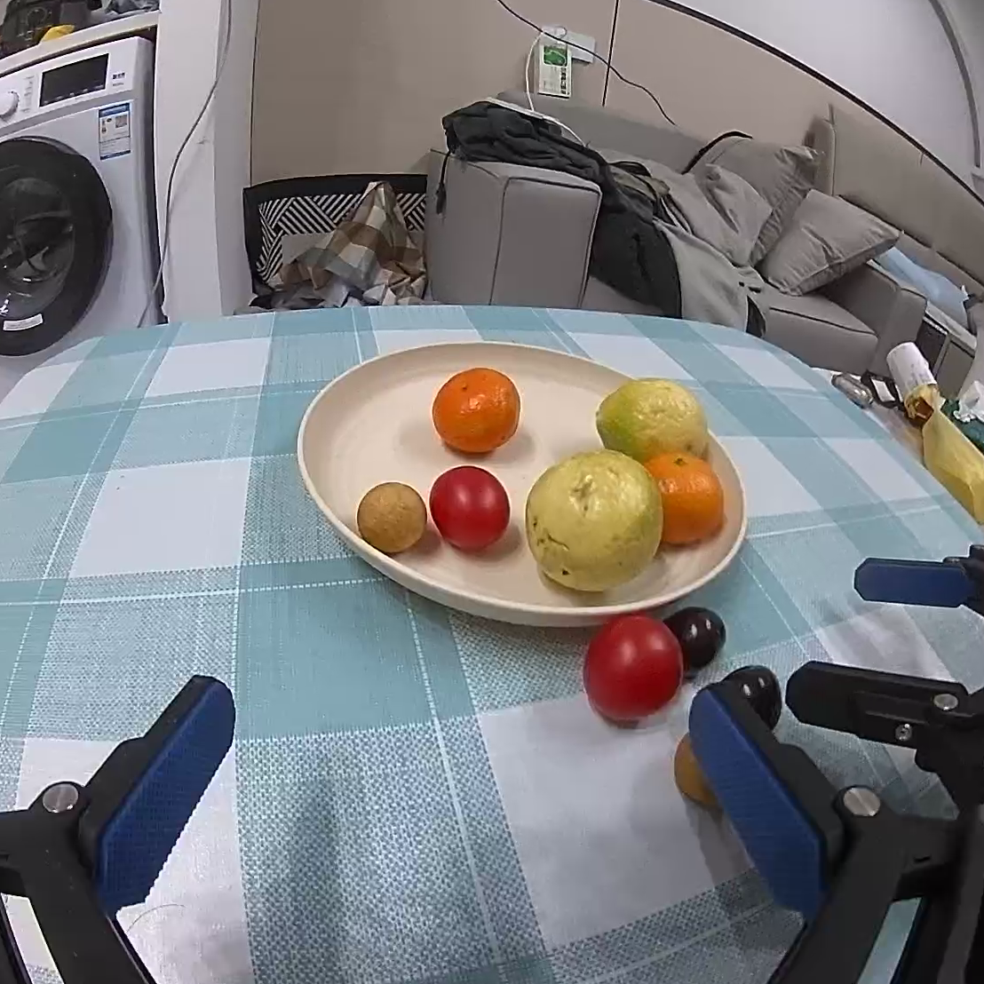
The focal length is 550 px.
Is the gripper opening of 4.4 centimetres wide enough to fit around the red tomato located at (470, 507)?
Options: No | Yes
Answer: Yes
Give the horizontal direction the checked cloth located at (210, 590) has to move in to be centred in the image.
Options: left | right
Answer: right
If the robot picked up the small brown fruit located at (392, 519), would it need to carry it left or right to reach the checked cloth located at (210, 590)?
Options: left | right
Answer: left
